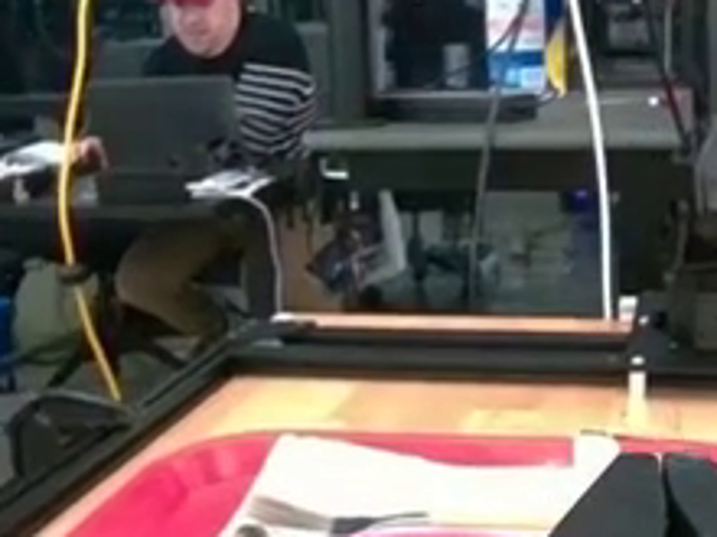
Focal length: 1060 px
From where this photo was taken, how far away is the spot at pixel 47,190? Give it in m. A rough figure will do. 2.3 meters
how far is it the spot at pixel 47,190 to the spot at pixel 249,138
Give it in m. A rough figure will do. 0.4 meters
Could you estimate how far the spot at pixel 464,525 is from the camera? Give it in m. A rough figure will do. 0.5 meters
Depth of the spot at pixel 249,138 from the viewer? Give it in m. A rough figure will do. 2.4 meters
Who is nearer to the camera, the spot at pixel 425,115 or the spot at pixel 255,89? the spot at pixel 425,115
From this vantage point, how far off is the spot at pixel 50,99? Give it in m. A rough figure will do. 3.8 meters
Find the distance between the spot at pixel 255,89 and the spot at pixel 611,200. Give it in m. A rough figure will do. 1.5 meters
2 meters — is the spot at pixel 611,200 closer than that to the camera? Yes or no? yes
